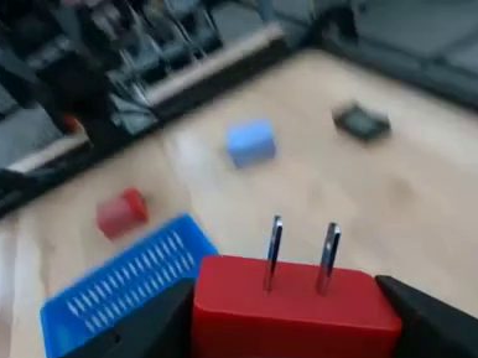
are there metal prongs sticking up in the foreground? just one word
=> yes
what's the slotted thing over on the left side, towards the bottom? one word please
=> basket
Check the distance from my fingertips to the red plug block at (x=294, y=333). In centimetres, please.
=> about 2.7 centimeters
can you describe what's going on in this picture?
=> a red block with two metal prongs is up close at the bottom, over a light wooden-looking table. a blue slotted basket and a few small objects in red, blue and dark colours sit on the table behind it. the background is blurry, with dark equipment and clutter along the far edge.
